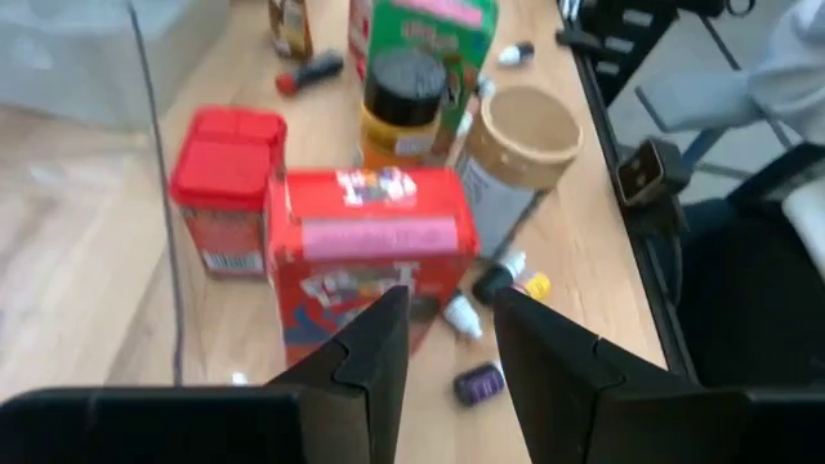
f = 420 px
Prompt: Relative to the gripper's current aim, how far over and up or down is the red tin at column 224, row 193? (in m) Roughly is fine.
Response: 0.10 m left / 0.01 m up

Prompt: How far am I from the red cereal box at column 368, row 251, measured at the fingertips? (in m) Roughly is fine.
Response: 0.05 m

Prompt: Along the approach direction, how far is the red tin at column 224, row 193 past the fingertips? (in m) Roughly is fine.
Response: 0.09 m

